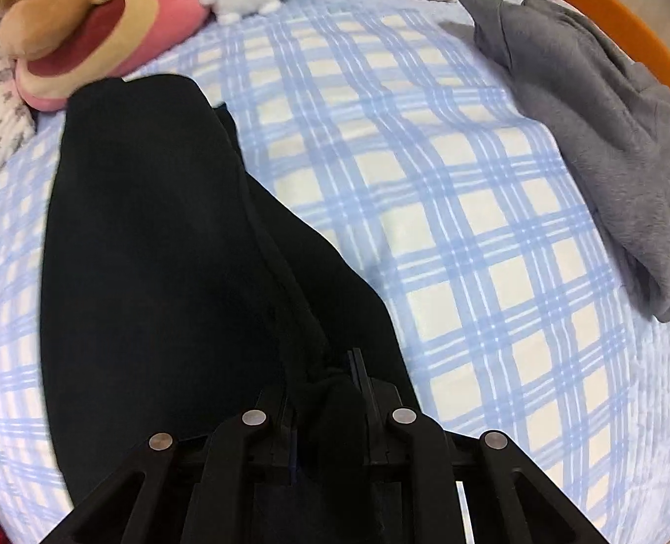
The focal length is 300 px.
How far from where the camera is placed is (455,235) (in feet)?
0.604

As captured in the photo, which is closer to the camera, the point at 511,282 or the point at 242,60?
the point at 511,282

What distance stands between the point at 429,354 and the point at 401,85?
23.1 centimetres

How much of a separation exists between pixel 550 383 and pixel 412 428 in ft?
0.513

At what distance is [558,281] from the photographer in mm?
173

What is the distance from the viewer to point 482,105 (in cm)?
23.1

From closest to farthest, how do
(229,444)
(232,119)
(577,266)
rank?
(229,444) → (577,266) → (232,119)

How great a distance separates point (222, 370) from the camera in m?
0.140

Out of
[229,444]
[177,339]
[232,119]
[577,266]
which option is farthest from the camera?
[232,119]

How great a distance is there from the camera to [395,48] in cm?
25.8

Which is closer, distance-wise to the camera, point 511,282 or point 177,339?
point 177,339

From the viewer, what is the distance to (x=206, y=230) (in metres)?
0.154

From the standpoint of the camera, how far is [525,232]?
182 mm

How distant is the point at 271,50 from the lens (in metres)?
0.260

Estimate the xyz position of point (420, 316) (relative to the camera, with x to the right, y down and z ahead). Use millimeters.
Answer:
(51, 26, 173)

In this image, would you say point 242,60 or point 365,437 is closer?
point 365,437

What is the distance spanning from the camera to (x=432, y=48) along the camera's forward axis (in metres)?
0.260

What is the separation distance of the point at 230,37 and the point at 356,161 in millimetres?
272

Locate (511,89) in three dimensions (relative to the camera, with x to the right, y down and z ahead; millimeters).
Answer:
(189, -194, 237)

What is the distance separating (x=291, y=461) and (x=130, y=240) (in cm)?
16.2

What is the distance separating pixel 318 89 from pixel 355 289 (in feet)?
0.643

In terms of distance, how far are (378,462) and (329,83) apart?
0.283m

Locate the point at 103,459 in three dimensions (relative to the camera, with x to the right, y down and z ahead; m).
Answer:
(-0.138, 0.112, 0.115)
